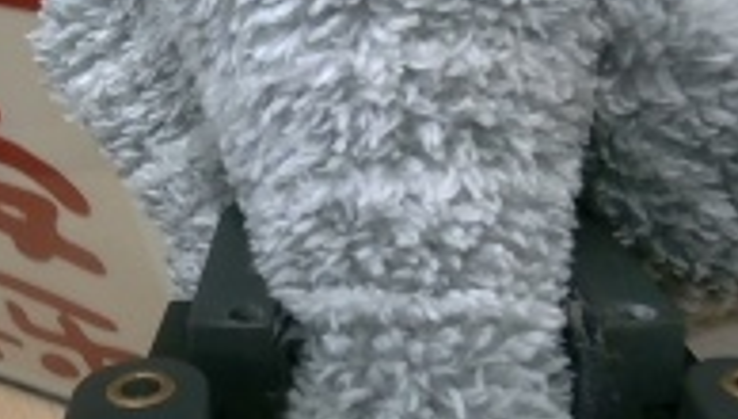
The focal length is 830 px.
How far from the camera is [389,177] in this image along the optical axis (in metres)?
0.077

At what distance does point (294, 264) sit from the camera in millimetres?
80

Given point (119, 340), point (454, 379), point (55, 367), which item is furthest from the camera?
point (55, 367)

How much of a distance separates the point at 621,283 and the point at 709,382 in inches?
0.49

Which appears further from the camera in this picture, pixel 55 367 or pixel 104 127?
pixel 55 367

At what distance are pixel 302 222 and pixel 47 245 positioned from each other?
0.432 feet

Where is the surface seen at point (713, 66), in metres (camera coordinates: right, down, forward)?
(0.033, -0.014, 0.080)

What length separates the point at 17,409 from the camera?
0.263 m

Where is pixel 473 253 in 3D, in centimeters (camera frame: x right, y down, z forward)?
(1.0, 0.4, 7.7)

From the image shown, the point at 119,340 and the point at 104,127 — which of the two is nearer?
the point at 104,127

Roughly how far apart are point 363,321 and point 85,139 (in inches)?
3.91

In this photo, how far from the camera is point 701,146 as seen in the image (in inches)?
3.36

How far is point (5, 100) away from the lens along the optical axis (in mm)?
159

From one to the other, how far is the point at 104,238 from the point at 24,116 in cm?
3.3

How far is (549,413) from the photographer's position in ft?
0.253

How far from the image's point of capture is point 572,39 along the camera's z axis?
81 millimetres

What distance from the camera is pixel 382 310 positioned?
0.251 ft

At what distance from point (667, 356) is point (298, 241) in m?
0.036

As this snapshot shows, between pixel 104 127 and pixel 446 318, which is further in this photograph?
pixel 104 127

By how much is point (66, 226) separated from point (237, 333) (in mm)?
119

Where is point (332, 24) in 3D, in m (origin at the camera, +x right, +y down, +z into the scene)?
(-0.003, -0.017, 0.077)

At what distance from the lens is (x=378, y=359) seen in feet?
0.251

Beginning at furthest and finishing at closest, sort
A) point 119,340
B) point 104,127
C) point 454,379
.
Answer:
point 119,340, point 104,127, point 454,379
